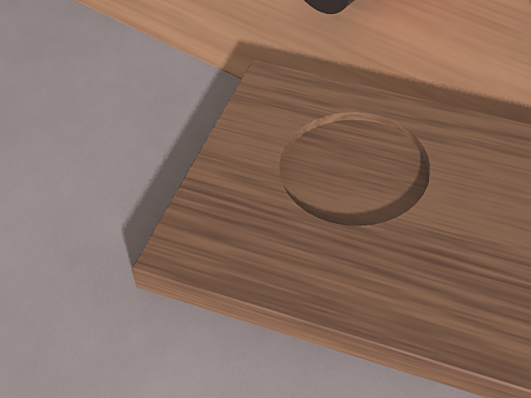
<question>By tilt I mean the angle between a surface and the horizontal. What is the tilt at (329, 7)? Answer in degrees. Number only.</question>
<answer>90</answer>
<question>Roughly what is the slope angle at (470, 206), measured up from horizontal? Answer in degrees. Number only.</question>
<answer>0</answer>
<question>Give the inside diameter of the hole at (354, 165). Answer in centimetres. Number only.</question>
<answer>4.8</answer>
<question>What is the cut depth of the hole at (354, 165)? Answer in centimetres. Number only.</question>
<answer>0.4</answer>
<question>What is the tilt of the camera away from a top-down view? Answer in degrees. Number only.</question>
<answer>39</answer>
